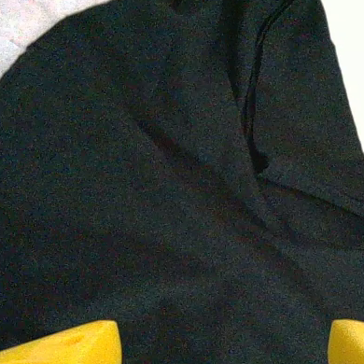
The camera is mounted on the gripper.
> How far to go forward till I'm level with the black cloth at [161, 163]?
10.1 centimetres along the approach axis.
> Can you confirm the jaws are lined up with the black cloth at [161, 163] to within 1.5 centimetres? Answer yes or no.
no
